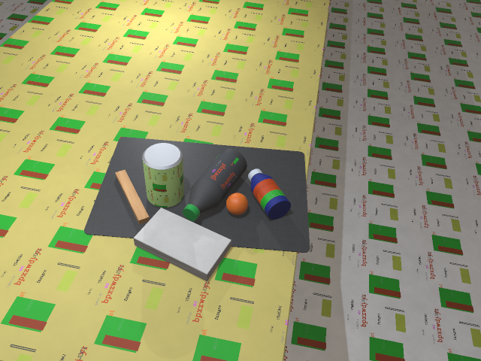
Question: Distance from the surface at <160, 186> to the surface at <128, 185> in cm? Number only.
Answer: 10.3

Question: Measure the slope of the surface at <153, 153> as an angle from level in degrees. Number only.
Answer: 0

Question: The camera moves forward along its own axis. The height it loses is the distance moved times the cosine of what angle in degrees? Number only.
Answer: 46

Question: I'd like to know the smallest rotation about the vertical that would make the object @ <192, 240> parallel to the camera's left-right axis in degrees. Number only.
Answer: 28

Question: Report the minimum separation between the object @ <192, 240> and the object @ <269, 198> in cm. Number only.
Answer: 9.3

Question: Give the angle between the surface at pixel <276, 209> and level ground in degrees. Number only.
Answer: 90

